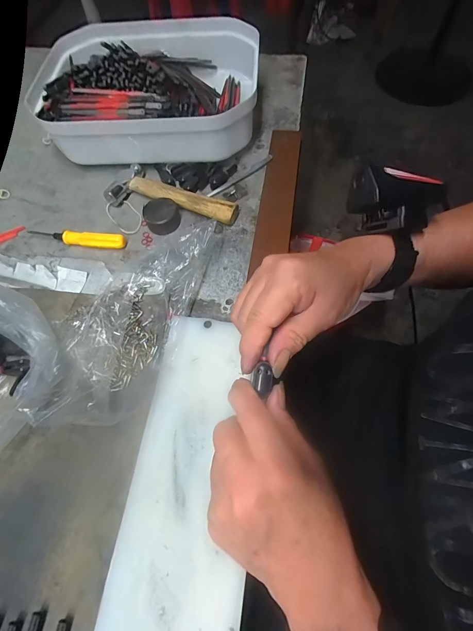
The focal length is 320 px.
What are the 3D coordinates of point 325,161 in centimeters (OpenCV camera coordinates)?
(40.0, -69.5, 142.4)

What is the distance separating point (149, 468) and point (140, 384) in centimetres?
6.9

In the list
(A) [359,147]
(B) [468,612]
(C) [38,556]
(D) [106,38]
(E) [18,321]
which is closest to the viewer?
(B) [468,612]

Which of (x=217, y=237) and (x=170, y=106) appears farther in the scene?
(x=170, y=106)

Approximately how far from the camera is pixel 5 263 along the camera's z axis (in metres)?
0.35

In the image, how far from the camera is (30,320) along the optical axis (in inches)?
11.19

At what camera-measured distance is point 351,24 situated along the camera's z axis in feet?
6.58

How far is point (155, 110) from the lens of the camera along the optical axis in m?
0.38

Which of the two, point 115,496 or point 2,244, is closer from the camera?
point 115,496

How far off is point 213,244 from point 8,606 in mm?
338

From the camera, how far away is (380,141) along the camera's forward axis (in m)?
1.41

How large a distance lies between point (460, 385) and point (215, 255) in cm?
24.6

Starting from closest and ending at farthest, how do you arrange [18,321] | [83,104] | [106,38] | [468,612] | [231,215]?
[468,612] < [18,321] < [231,215] < [83,104] < [106,38]

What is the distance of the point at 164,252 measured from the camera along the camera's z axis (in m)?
0.34

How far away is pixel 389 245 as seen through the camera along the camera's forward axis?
0.24 m

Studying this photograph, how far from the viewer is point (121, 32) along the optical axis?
442 millimetres

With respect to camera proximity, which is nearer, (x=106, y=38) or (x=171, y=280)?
(x=171, y=280)

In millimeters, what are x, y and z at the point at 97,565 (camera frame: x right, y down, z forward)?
(-101, 180, 228)

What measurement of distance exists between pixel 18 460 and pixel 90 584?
11.2 centimetres

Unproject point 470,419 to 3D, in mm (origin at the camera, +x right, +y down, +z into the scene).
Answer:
(126, 56, 170)

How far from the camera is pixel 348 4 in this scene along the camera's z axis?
6.521 ft

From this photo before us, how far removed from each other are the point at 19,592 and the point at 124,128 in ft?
1.39

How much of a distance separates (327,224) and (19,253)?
110.1 centimetres
